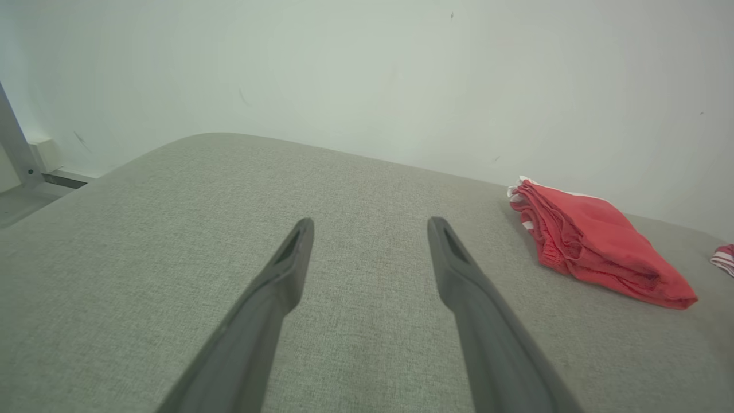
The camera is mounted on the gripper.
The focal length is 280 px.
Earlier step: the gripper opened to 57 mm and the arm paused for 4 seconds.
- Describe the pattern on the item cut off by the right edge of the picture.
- It has red and white stripes.
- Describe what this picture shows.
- A gripper's two grey fingers reach over a grey surface against a white wall, with a folded red cloth item on the right and part of another red and white item at the right edge.
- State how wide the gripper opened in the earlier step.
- The gripper opened to 57 mm.
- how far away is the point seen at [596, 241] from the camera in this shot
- It's 26.5 cm away.
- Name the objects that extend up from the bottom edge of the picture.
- They are the two grey fingers of a gripper.
